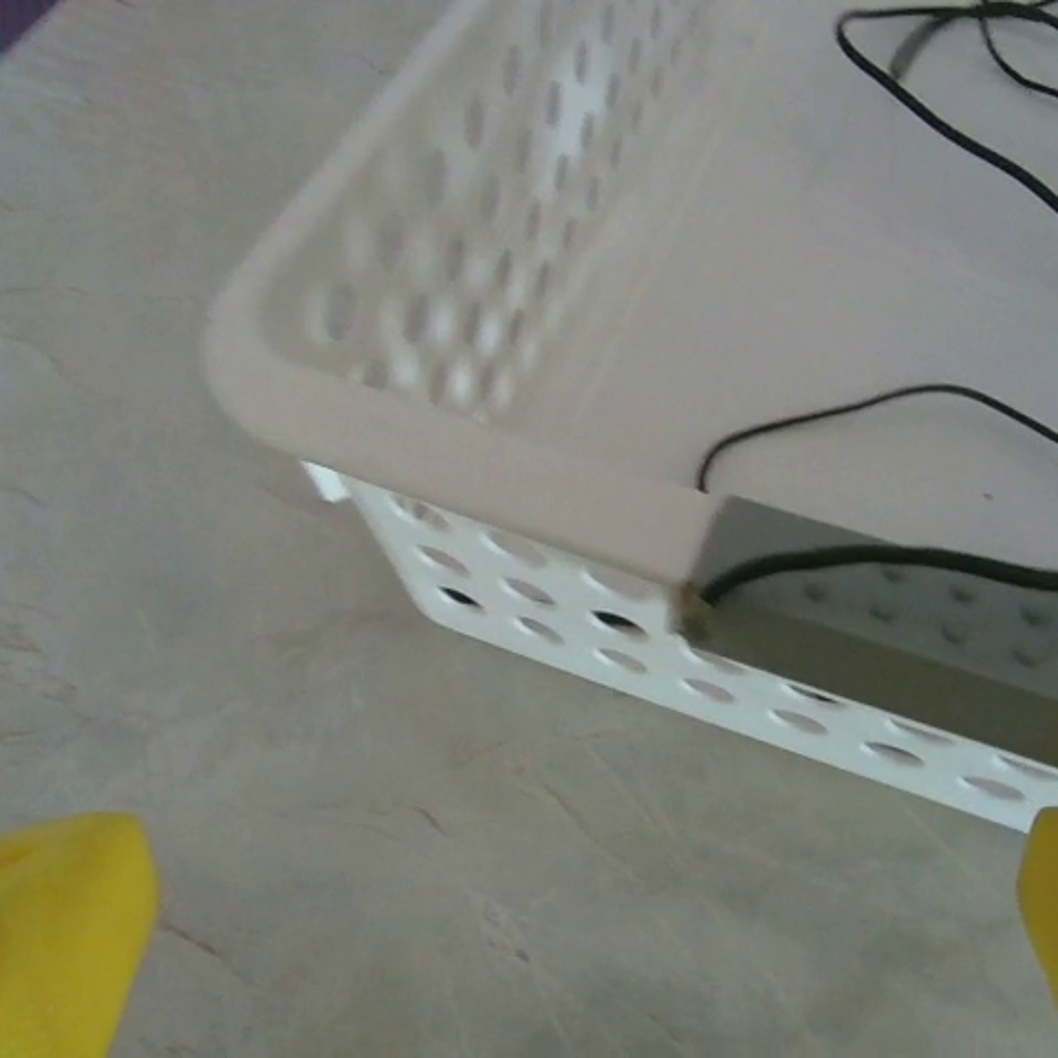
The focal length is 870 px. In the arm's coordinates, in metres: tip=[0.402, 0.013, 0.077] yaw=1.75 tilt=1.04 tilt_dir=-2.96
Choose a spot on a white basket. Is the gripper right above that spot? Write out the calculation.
White basket: at (587, 252)
Spot straight below the gripper: (588, 942)
Error right in the picture ≈ 0.002 m
Error up in the picture ≈ 0.142 m
Picture right, in the arm's axes = (cos(yaw), sin(yaw)) = (cos(1.75), sin(1.75)) = (-0.178, 0.984)
Picture up, in the arm's axes = (-sin(yaw), cos(yaw)) = (-0.984, -0.178)
Move = error right × picture right + error up × picture up = 0.002 × (-0.178, 0.984) + 0.142 × (-0.984, -0.178) = (-0.140, -0.023) m
New position = tip + move = (0.402, 0.013) + (-0.140, -0.023) = (0.262, -0.010) m
Distance to move = √((-0.140)² + (-0.023)²) = 0.142 m
Lined up (within 0.02 m)? 0.142 ≥ 0.02, so no
